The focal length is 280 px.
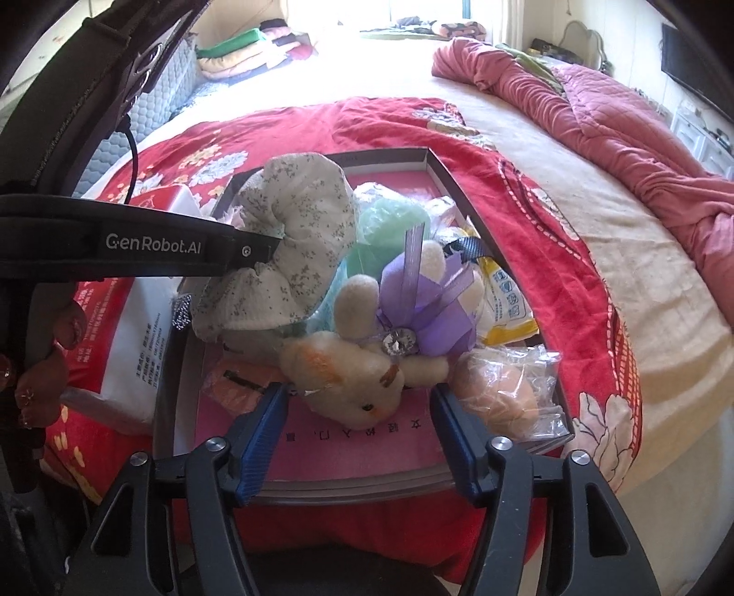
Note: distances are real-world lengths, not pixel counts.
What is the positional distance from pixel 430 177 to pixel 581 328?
21.3 cm

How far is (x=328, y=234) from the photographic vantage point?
0.383 feet

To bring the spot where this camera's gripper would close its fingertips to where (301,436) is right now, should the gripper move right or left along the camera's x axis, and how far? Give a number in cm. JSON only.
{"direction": "left", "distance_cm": 3.5}

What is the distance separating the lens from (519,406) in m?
0.107

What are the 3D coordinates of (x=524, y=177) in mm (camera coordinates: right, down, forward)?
(196, -165, 273)

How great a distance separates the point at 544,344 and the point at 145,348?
0.226 metres

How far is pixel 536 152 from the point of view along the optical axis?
0.353 metres

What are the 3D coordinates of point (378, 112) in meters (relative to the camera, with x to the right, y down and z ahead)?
(0.029, -0.361, 0.413)

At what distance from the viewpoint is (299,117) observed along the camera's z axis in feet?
1.531

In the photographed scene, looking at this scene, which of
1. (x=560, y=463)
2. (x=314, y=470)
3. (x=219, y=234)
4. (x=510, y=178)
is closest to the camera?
(x=560, y=463)

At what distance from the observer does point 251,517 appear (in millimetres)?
128

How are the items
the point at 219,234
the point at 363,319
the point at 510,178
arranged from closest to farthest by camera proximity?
the point at 219,234, the point at 363,319, the point at 510,178

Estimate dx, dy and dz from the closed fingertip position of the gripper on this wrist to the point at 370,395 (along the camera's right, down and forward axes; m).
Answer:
(0.003, -0.003, -0.015)

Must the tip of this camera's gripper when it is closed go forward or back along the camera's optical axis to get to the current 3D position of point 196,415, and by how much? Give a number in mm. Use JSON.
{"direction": "forward", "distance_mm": 24}

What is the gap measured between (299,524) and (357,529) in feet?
0.109

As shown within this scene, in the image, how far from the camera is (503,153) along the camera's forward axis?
33.9cm

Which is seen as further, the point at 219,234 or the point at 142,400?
the point at 142,400

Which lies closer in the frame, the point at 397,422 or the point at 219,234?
the point at 219,234

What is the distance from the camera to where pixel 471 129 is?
15.27 inches

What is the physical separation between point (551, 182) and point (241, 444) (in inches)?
16.54

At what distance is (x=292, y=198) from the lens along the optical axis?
11.3cm

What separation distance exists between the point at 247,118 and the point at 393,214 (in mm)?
598

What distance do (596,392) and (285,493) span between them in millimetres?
197

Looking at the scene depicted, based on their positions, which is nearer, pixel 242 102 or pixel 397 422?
pixel 397 422

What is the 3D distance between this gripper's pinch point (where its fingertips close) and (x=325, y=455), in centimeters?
4.7

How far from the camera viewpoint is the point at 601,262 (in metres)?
0.203

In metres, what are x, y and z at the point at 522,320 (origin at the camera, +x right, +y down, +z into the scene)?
(0.091, 0.004, 0.142)
